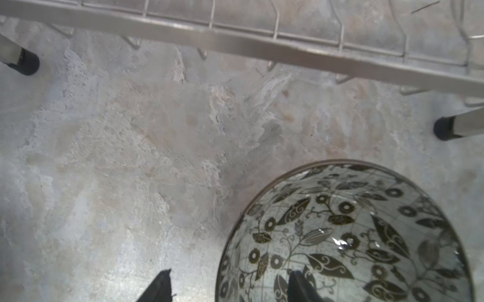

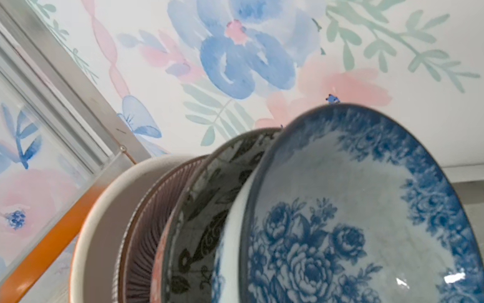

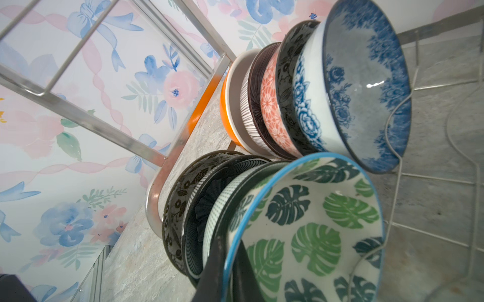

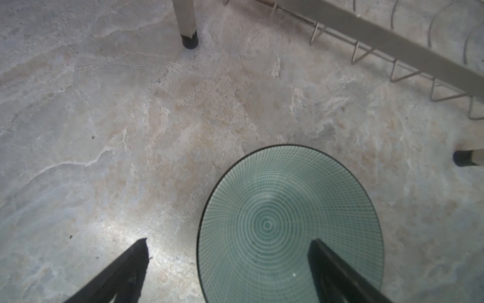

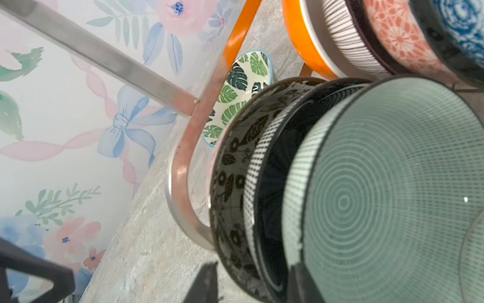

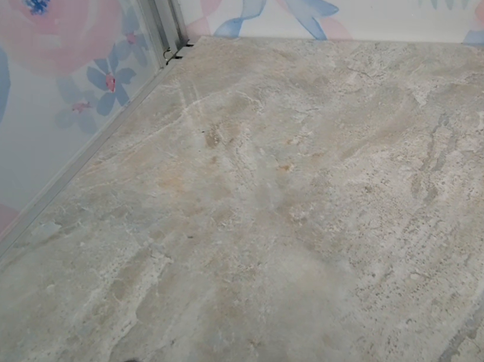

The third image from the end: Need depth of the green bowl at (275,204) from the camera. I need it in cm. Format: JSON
{"result_cm": 14.8}
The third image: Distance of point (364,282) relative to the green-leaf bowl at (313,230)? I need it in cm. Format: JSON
{"result_cm": 4.2}
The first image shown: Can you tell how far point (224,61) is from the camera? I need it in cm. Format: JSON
{"result_cm": 16.3}
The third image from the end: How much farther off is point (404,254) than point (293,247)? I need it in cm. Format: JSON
{"result_cm": 2.1}
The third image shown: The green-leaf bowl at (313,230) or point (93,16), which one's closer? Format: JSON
{"result": "green-leaf bowl at (313,230)"}
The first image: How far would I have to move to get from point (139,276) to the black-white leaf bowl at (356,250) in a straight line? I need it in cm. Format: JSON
{"result_cm": 14.9}
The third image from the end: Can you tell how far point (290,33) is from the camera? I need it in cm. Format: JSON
{"result_cm": 18.2}
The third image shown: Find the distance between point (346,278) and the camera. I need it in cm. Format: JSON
{"result_cm": 12.3}
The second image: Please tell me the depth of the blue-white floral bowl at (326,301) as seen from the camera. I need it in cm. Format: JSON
{"result_cm": 13.7}
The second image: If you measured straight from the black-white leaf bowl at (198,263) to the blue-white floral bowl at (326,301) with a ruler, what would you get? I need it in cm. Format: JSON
{"result_cm": 4.9}
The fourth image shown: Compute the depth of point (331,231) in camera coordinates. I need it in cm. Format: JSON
{"result_cm": 12.5}
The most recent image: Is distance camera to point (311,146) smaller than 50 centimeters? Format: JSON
{"result": true}
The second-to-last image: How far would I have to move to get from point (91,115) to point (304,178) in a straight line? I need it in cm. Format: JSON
{"result_cm": 60.4}
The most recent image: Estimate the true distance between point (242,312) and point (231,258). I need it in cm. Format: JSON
{"result_cm": 3.5}
